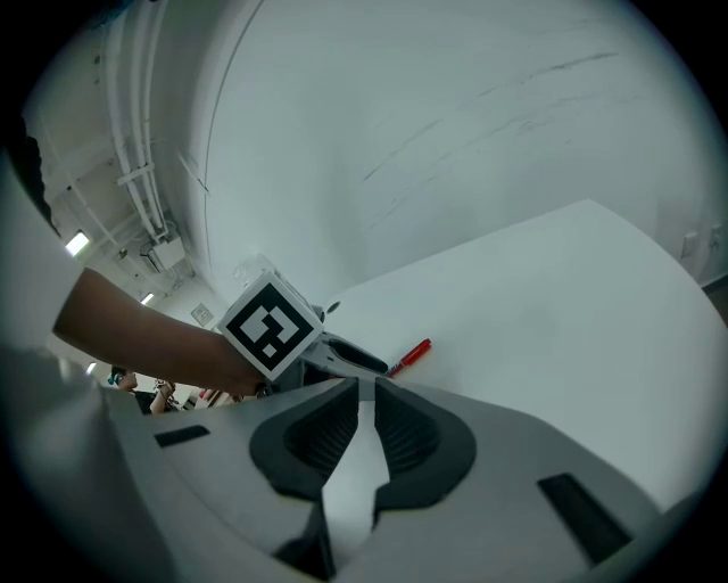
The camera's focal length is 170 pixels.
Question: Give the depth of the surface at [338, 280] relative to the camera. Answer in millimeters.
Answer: Its depth is about 1061 millimeters.

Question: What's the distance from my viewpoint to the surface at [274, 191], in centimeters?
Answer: Maybe 82 centimeters.

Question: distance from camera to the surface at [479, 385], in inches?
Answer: Depth: 6 inches.

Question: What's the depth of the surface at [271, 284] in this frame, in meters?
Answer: The depth is 0.12 meters.

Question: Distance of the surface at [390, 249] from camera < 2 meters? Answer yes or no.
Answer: Yes

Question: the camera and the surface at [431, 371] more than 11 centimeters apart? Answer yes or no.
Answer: Yes

